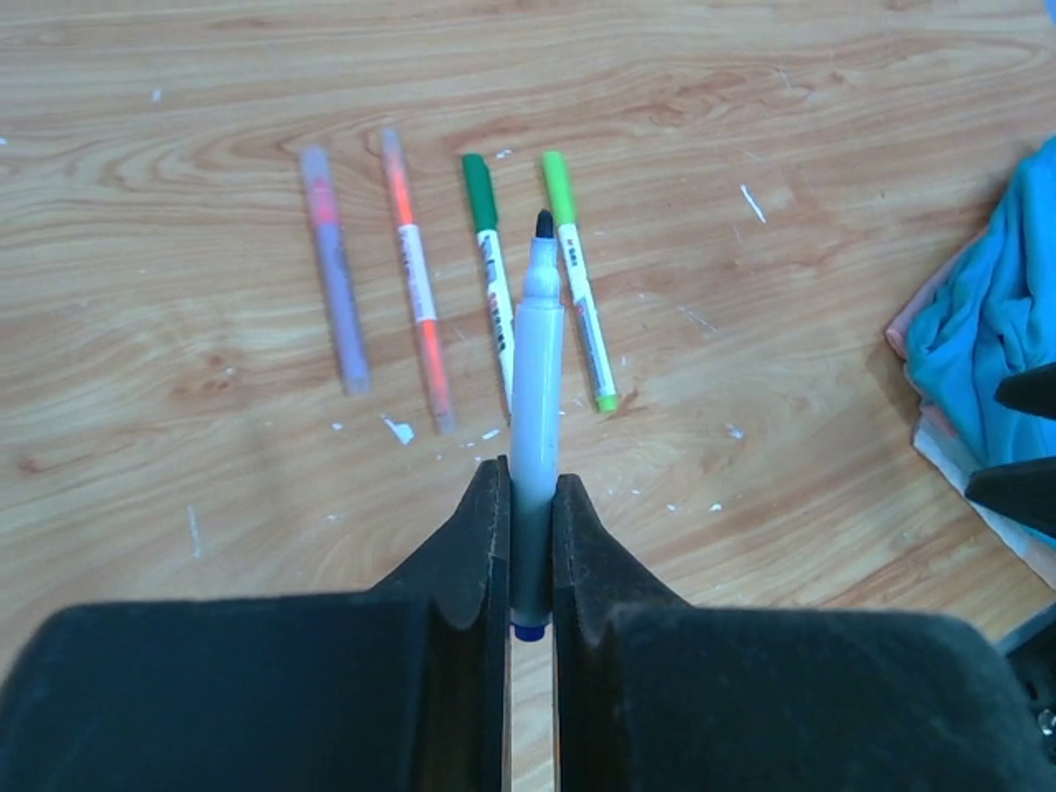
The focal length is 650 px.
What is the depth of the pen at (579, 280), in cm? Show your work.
True size ≈ 14.2 cm
Opposite edges: (551, 151), (609, 411)
Apparent size = √((609 - 551)² + (411 - 151)²) = 266 px
Depth = focal length · true size / apparent size = 650 · 14.2 / 266 = 34.7 cm
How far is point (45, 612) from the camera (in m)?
0.24
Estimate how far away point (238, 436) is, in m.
0.27
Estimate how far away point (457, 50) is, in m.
0.35
